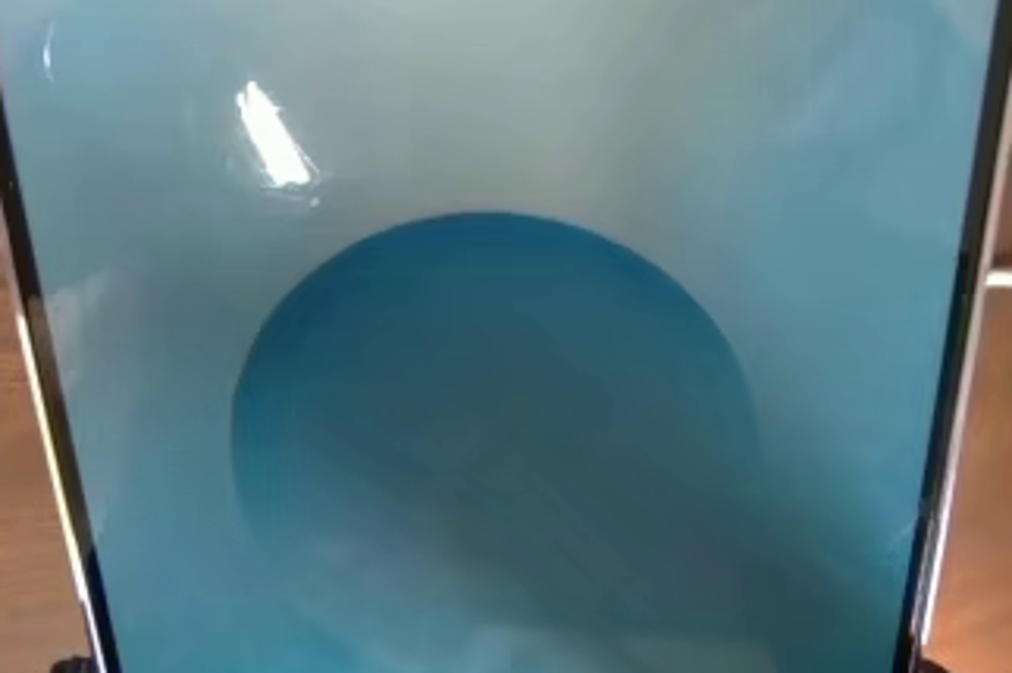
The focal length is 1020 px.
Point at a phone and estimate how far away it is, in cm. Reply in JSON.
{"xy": [493, 92], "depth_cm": 6.6}
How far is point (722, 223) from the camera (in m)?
0.069
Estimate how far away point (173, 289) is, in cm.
7.1
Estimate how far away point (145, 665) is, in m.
0.083
